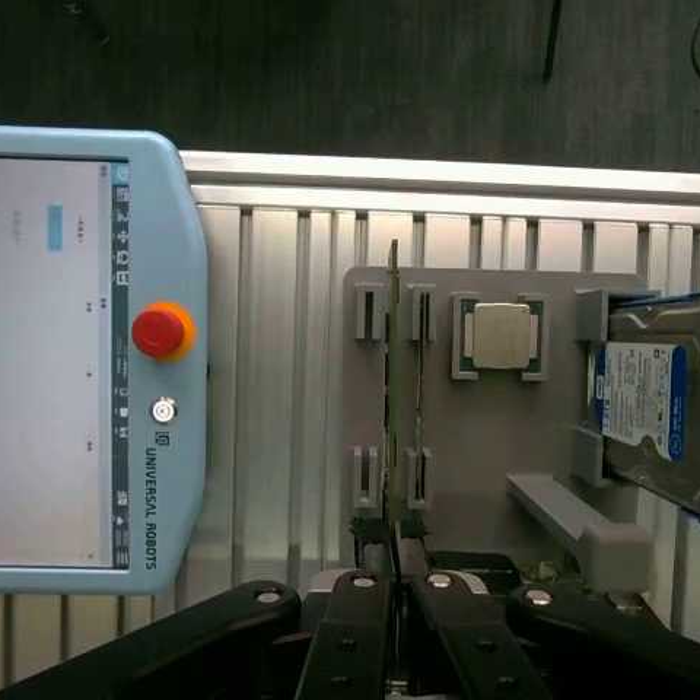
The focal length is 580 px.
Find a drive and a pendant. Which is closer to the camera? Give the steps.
Drive: at (658, 401), depth ~ 30.4 cm
Pendant: at (32, 366), depth ~ 36.3 cm
Depths: 30.4 < 36.3
Answer: drive
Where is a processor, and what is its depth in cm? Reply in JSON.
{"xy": [500, 336], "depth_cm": 38.2}
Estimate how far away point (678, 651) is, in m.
0.083
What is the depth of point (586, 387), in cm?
40.0
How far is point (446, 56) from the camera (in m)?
1.245
